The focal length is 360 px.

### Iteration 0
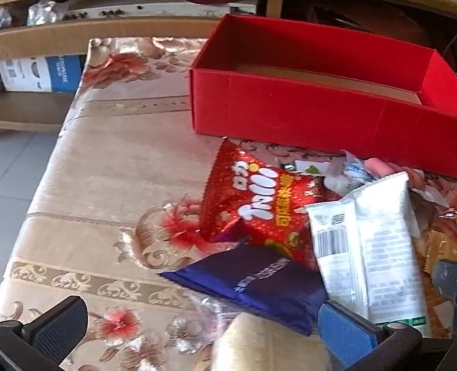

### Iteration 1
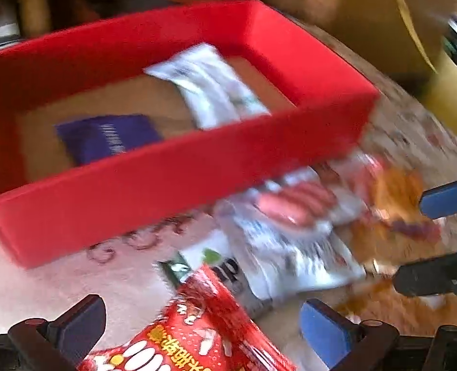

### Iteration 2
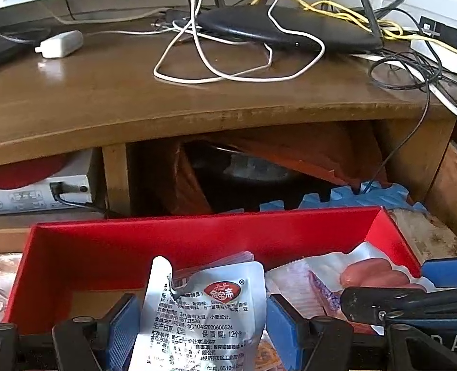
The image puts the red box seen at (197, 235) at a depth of 27 centimetres.
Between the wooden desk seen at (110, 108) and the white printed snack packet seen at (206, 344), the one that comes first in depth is the white printed snack packet.
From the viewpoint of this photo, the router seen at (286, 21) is 42 centimetres away.
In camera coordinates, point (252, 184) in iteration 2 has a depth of 44 centimetres.
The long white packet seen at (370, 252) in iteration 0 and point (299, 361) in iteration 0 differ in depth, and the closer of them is point (299, 361) in iteration 0.
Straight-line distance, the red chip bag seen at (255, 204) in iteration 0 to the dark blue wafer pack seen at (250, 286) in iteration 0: 9 centimetres.
